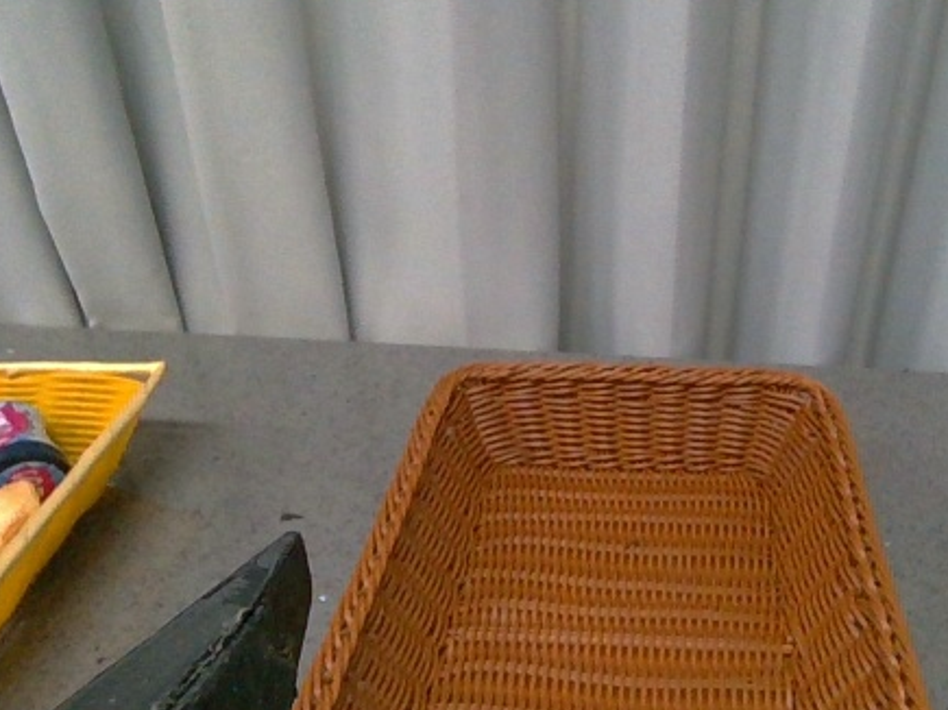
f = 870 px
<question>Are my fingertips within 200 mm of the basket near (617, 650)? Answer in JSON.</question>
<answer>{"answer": false}</answer>
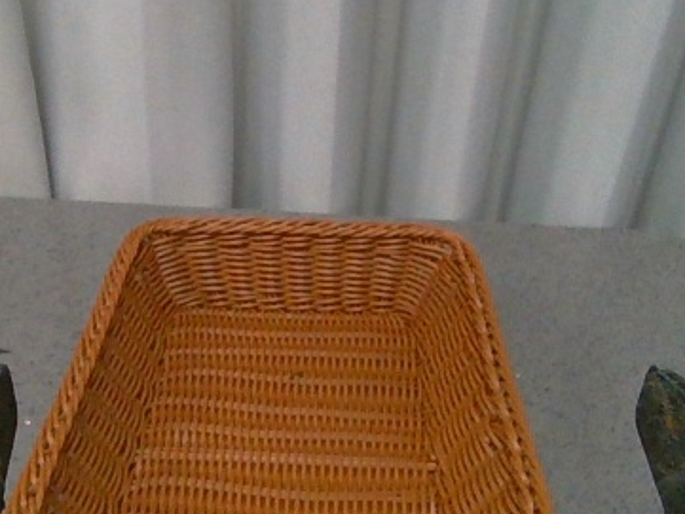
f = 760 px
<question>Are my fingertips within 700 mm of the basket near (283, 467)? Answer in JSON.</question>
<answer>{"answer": true}</answer>
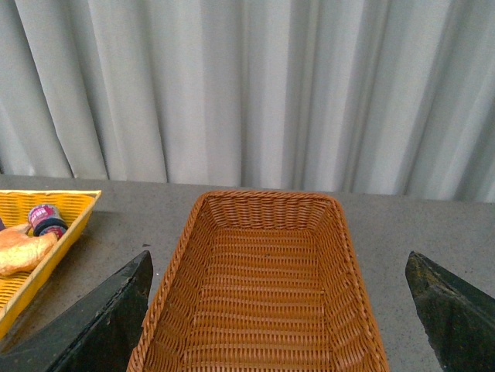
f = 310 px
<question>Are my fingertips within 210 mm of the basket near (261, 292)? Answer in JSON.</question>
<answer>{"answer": false}</answer>
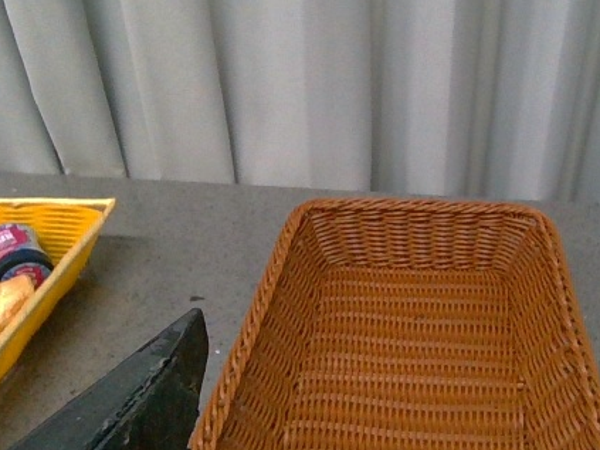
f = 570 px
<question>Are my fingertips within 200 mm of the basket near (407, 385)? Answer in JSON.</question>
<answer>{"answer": false}</answer>
